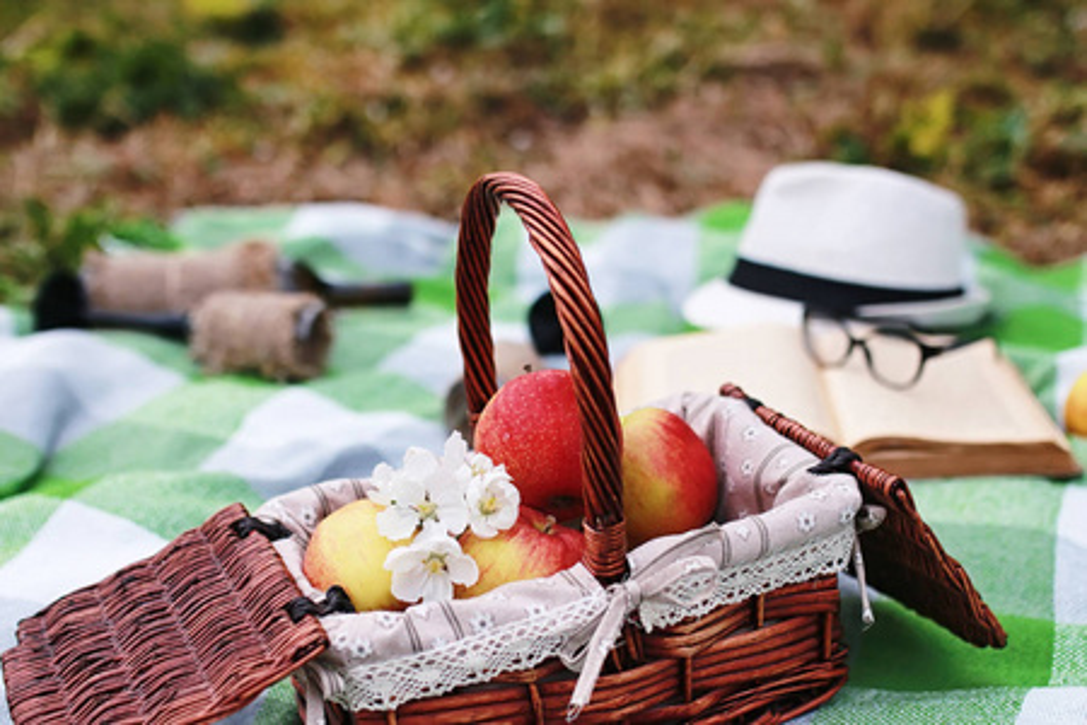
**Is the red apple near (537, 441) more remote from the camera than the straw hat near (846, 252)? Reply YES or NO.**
NO

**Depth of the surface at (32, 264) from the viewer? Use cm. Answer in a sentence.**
From where the picture was taken, the surface at (32, 264) is about 150.7 centimetres away.

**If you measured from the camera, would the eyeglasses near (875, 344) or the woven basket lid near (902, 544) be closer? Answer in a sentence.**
In this photo, of the eyeglasses near (875, 344) and the woven basket lid near (902, 544), the one closer to the camera is the woven basket lid.

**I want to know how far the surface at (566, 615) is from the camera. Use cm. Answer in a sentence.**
The surface at (566, 615) has a depth from the camera of 82.9 centimetres.

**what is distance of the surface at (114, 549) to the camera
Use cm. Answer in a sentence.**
Along the camera's viewing axis, the surface at (114, 549) is 104.5 centimetres out.

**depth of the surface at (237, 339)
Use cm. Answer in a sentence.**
The camera sees the surface at (237, 339) at a depth of 131.4 centimetres.

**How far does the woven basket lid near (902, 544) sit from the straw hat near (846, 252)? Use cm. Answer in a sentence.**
The actual distance between the straw hat near (846, 252) and the woven basket lid near (902, 544) is close to 45.3 centimetres.

